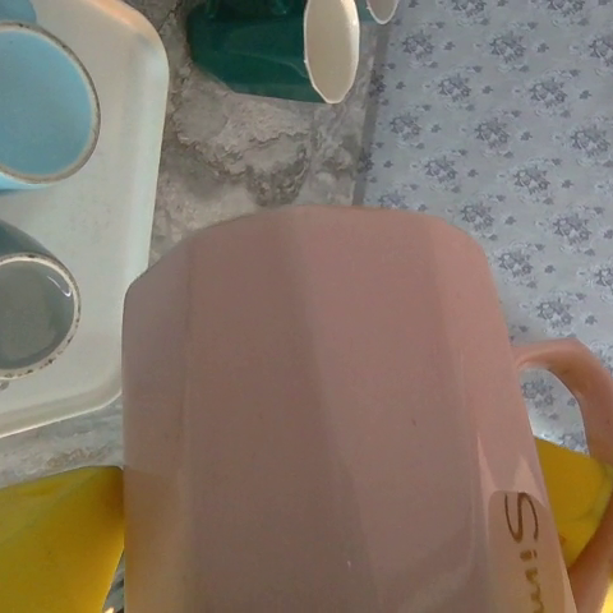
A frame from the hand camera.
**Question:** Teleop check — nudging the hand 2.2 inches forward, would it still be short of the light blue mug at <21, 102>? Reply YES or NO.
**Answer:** YES.

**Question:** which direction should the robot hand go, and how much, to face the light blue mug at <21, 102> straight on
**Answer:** Left 5.2 inches / up 2.4 inches.

